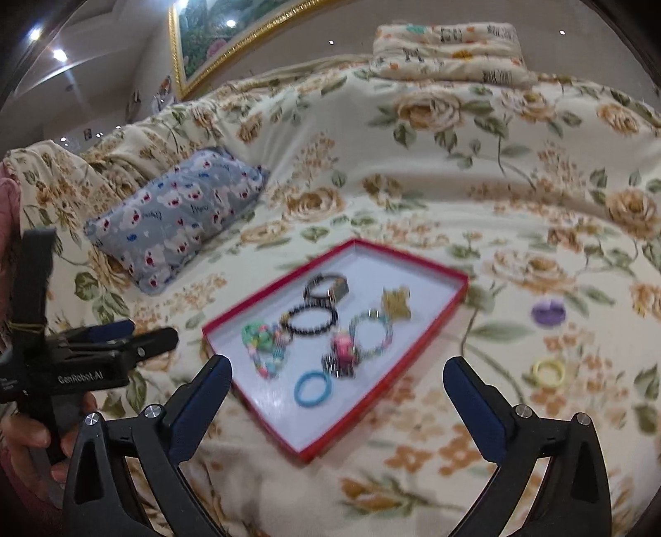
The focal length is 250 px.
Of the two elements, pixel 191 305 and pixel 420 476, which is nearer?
pixel 420 476

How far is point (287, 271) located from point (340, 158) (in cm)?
37.1

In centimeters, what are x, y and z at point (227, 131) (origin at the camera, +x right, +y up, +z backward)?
(-41.2, 57.7, -78.4)

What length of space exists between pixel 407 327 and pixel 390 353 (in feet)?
0.14

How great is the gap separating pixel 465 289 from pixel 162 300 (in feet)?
1.93

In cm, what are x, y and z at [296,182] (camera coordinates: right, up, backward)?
(-11.3, 29.0, -68.8)

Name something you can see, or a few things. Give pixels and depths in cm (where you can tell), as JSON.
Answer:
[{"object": "folded patterned quilt", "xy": [450, 49]}, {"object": "bed", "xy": [454, 174], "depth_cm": 49.7}, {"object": "gilt-framed painting", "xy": [215, 37]}]

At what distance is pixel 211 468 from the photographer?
161 mm

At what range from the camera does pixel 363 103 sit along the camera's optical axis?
1.752 ft

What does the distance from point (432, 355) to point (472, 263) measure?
0.19 metres

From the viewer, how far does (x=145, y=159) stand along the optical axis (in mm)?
598

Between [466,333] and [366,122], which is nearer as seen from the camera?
[466,333]

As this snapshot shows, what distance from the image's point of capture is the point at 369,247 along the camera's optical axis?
1.357ft

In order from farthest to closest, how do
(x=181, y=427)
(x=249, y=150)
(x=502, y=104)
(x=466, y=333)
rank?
(x=249, y=150) → (x=502, y=104) → (x=466, y=333) → (x=181, y=427)

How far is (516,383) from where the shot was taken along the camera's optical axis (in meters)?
0.18

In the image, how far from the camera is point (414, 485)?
0.13m

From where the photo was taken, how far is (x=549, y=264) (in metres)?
0.29

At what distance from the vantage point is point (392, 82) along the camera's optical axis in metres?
0.50
